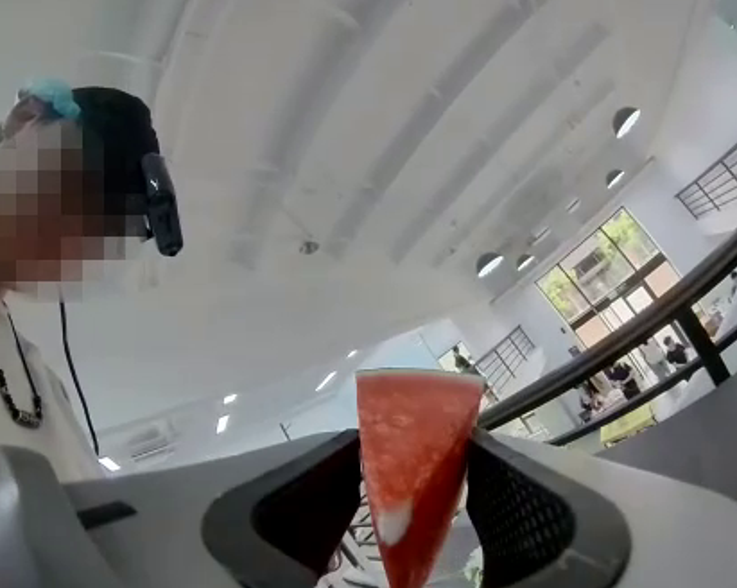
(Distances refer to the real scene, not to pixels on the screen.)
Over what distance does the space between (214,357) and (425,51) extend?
11.791ft

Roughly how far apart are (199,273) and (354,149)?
212.8cm

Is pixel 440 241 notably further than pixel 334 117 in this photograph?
Yes

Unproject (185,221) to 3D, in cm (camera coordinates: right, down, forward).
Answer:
(-169.6, -66.3, 230.6)

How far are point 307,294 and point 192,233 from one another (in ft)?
5.17

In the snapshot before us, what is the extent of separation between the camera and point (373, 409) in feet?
0.30

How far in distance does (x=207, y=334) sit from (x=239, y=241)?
102.0 cm

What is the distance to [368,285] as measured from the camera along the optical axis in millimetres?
4296

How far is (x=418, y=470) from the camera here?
0.08 metres

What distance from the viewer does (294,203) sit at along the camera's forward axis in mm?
2891

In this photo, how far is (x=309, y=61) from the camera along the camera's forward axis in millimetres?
1786

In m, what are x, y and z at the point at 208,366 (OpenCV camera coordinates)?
(-1.562, 0.684, 2.471)

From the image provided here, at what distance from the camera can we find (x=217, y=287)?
2966mm

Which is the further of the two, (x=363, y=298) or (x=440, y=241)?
(x=440, y=241)

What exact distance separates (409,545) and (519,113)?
4.36 metres

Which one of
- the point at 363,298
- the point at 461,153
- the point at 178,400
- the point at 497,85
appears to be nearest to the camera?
the point at 178,400

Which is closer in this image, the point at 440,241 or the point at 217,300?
the point at 217,300

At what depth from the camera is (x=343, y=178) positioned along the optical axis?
298.5cm

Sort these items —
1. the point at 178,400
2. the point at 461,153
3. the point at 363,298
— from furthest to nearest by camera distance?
the point at 363,298, the point at 461,153, the point at 178,400

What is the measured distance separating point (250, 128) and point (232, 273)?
64.72 inches

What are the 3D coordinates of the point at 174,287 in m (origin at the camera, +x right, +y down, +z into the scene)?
(-2.043, -0.075, 2.641)

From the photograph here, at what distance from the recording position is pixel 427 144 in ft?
9.84

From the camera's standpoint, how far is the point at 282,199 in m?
2.77
